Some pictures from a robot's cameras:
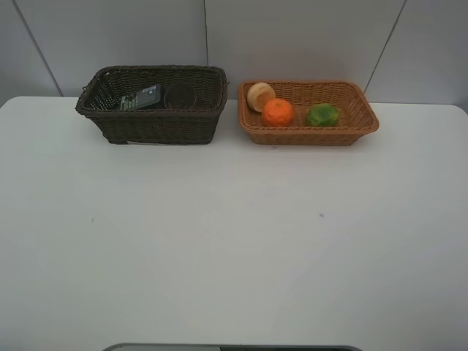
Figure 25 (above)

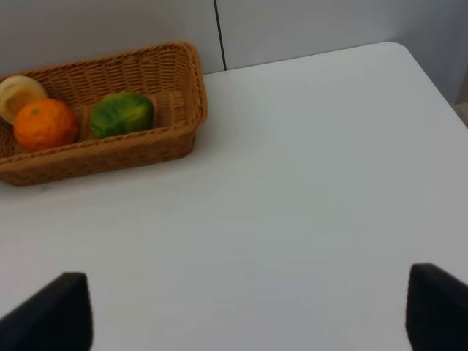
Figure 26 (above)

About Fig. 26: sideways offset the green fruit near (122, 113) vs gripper 13.5 cm left
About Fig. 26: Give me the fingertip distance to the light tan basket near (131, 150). 42.2 cm
